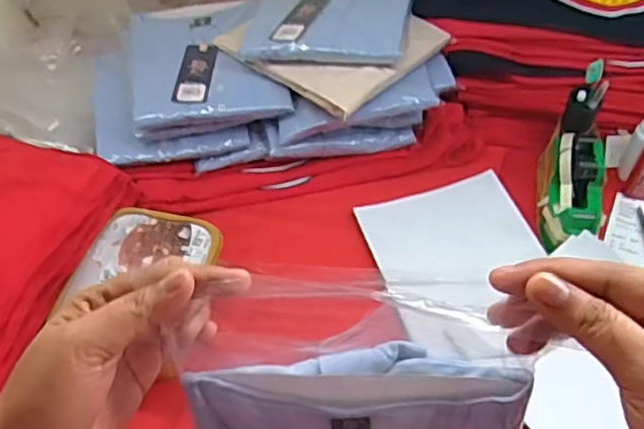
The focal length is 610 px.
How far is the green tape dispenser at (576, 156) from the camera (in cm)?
77.5
